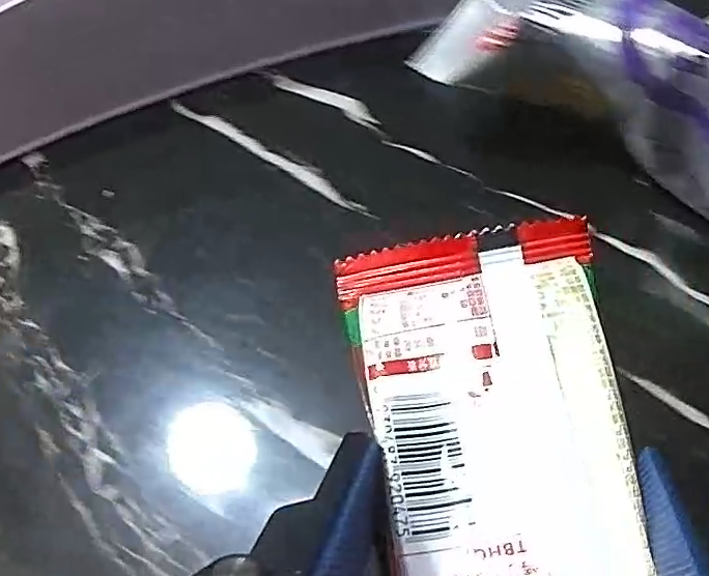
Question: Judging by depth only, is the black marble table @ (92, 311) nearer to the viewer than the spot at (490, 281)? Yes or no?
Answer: no

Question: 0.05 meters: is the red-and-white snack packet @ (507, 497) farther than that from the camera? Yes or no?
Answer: yes

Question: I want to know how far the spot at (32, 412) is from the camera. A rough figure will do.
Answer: about 0.16 meters

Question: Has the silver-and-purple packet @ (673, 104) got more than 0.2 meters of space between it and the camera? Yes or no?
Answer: no

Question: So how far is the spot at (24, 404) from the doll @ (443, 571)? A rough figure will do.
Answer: no doll in view

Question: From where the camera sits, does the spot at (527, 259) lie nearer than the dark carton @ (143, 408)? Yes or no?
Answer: not visible

